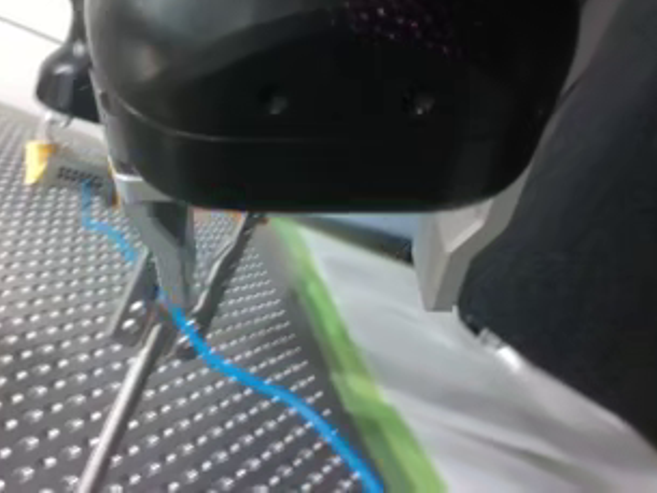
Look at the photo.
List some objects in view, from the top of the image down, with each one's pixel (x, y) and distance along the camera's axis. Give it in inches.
1. metal rod: [115, 425]; 9.2 in
2. green tape strip: [401, 463]; 16.9 in

